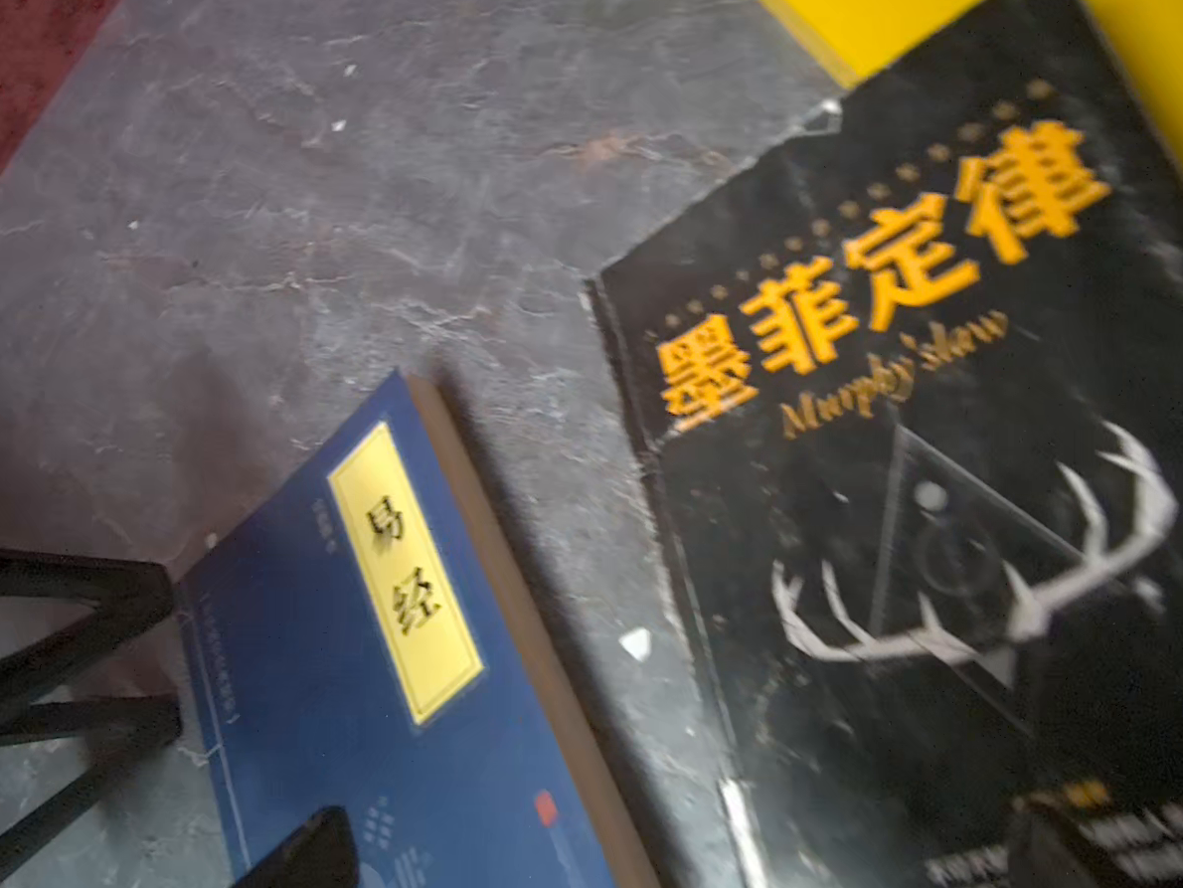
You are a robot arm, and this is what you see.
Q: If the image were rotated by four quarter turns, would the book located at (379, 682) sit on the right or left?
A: Left.
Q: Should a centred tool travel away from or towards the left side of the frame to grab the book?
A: Towards.
